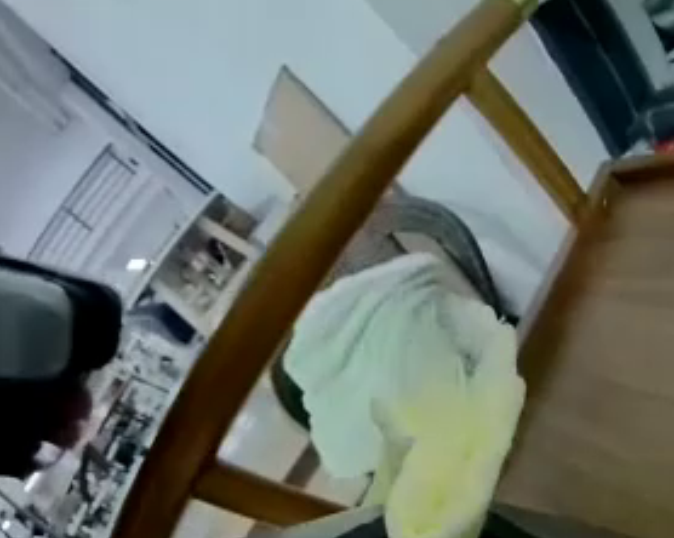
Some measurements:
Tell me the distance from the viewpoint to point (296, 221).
14.9 centimetres
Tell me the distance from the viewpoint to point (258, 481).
14.1 centimetres
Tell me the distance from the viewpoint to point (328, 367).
66.7 centimetres
